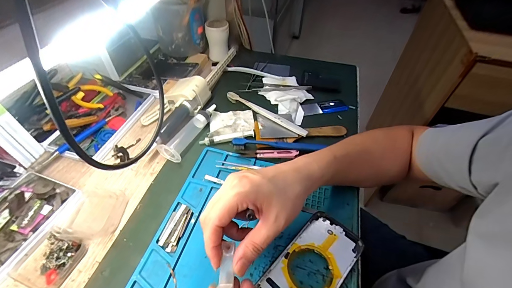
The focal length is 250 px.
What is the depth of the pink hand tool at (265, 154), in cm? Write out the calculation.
Edge pixels: (239, 154), (299, 154)
Real span across the view: about 9.9 cm
Apparent span = 299 - 239 = 60 px
Distance = focal length * real span / apparent span = 250 * 9.9 / 60 = 41.2 cm
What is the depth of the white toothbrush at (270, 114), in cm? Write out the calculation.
Edge pixels: (226, 94), (306, 135)
Real span across the view: about 17.2 cm
Apparent span = sqrt((306 - 226)^2 + (135 - 94)^2) = 90 px
Distance = focal length * real span / apparent span = 250 * 17.2 / 90 = 47.8 cm
